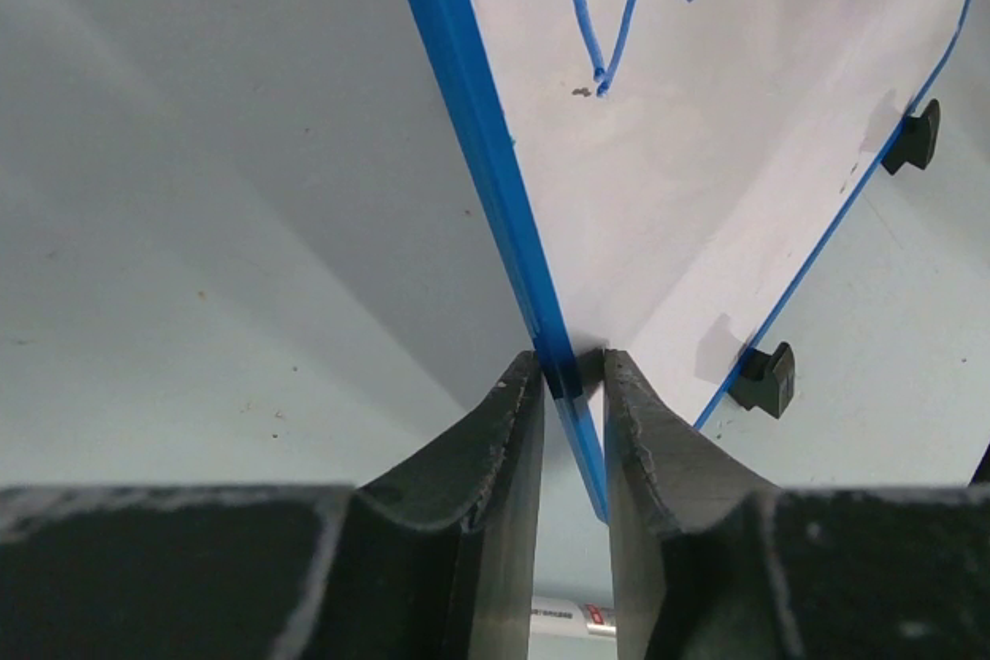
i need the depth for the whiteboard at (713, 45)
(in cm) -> 13.5 centimetres
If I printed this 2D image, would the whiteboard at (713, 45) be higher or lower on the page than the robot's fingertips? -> Higher
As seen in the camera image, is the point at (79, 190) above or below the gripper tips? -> Above
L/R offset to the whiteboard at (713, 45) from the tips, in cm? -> Right by 2.8 centimetres
